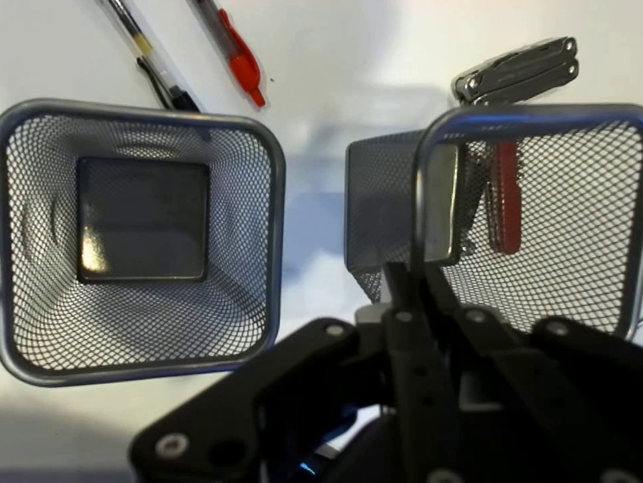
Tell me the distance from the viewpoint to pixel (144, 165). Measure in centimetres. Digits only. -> 27.4
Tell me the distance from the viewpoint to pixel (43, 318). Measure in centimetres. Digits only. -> 19.2
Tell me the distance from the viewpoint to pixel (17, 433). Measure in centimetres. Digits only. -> 27.2
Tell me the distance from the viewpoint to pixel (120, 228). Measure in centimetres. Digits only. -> 27.4
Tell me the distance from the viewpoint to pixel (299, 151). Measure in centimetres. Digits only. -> 30.5
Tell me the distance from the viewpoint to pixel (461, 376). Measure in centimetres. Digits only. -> 12.5
